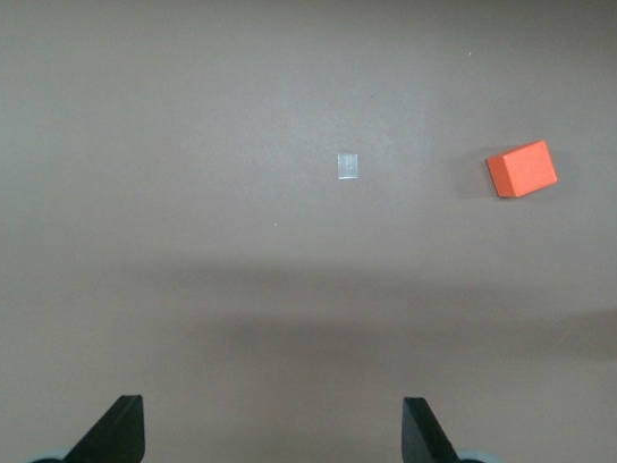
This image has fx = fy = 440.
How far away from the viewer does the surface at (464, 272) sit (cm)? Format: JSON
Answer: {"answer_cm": 54.3}
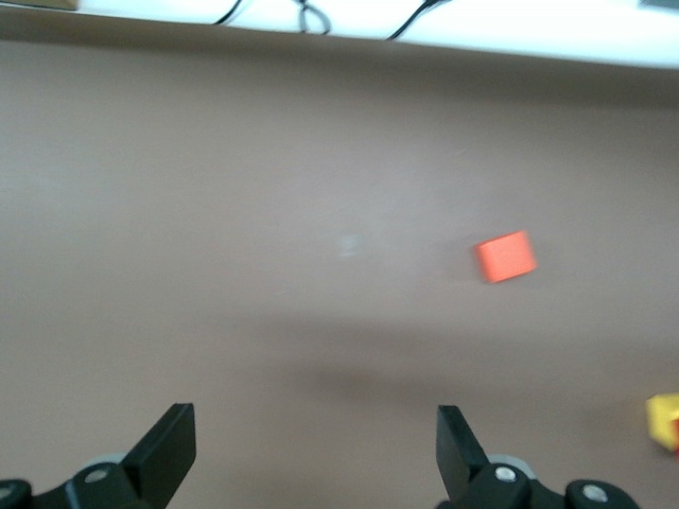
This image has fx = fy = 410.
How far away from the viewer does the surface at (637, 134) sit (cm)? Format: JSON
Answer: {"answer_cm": 51.7}
